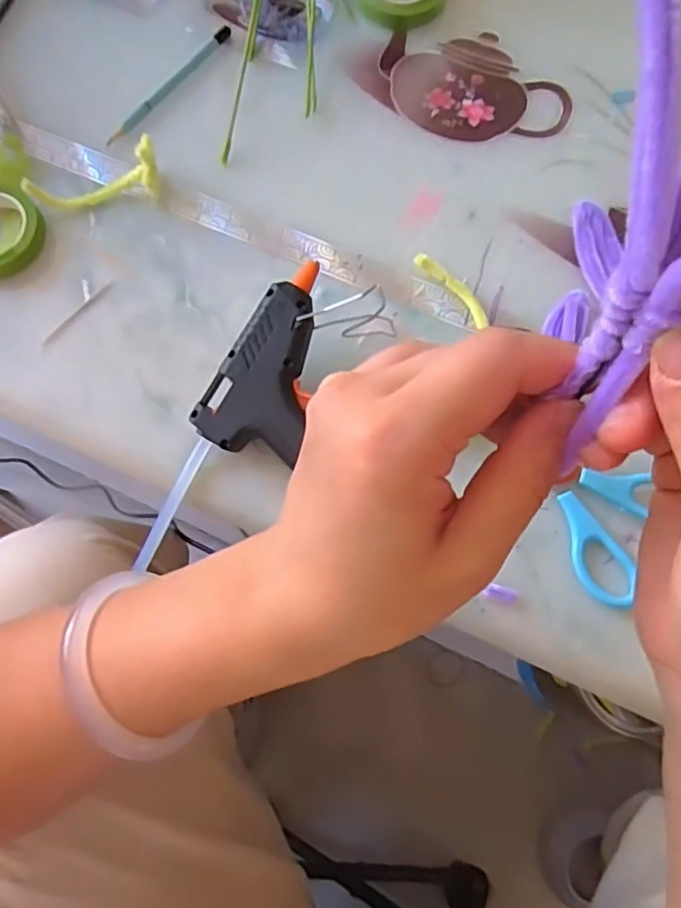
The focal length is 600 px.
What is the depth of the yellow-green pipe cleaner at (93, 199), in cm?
37.9
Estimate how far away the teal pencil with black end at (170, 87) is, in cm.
41.9
